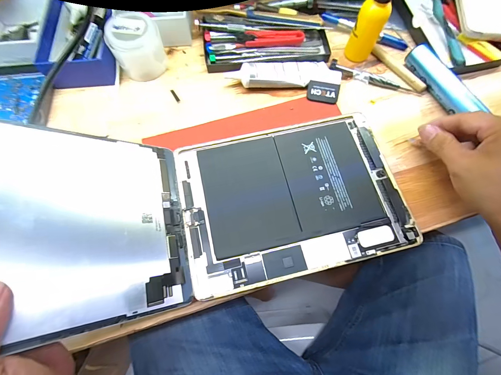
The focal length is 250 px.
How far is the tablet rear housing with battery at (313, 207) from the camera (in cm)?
27.7
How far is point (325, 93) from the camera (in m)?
0.32
